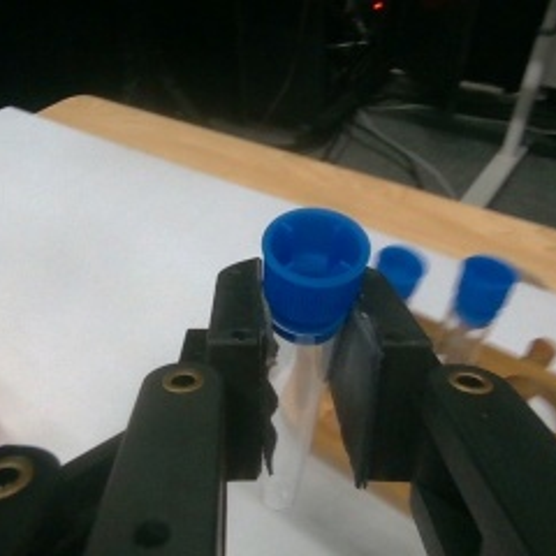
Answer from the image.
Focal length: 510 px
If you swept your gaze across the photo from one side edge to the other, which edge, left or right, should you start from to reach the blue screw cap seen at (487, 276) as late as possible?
left
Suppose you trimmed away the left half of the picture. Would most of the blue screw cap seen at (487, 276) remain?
yes
